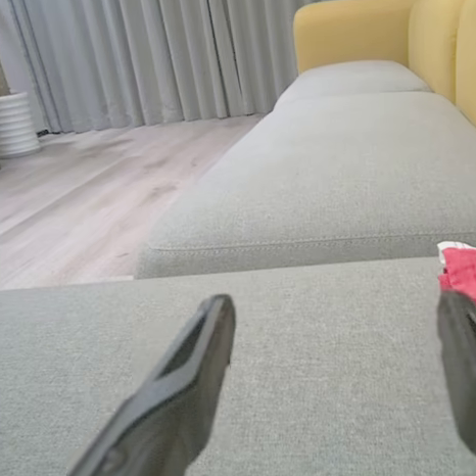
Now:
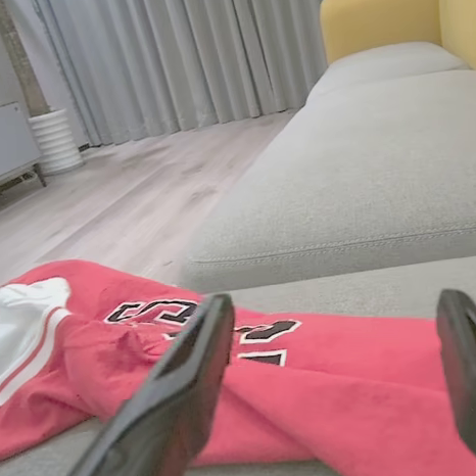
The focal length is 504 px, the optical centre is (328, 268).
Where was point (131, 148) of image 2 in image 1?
[92, 138]
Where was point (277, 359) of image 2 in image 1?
hidden
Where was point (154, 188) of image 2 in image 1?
[114, 180]
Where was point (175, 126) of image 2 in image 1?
[139, 119]
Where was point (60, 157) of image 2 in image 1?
[17, 141]
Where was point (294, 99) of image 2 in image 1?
[262, 104]
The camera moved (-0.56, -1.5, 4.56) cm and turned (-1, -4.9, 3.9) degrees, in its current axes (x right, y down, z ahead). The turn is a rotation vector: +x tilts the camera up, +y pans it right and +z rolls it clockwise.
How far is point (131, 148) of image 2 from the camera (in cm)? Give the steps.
Same point in image 1: (92, 138)
Lens distortion: small
Corrected for the turn = (92, 138) rotated by (1, 4.9, -3.9) degrees = (134, 148)
Disparity in x = 134 - 131 = 3 px, too small to triangulate
Depth ≈ 348.3 cm
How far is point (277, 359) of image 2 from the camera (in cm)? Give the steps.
Same point in image 1: hidden, so can't triangulate
Depth ≈ 26.0 cm
